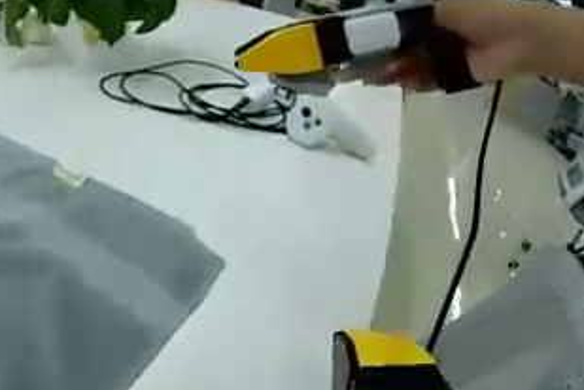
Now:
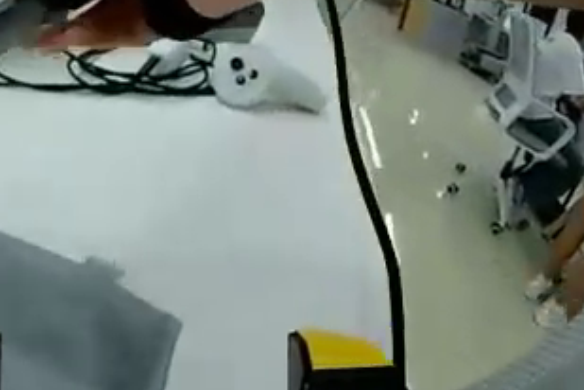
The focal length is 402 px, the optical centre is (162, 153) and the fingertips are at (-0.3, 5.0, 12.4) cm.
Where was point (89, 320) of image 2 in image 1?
[169, 249]
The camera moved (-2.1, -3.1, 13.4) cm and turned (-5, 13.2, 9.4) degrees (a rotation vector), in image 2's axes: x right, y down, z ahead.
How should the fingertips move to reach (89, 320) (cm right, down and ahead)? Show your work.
In image 1: (169, 249)
Lens distortion: too large to triangulate
Depth ≈ 19.6 cm
Right of the camera ≈ -3.8 cm
Down from the camera ≈ 8.7 cm
Offset = (right, down, depth) − fingertips = (-3.8, 8.7, 19.6) − (-0.3, 5.0, 12.4) = (-3.5, 3.7, 7.2) cm
Would the fingertips close on that exact spot? no
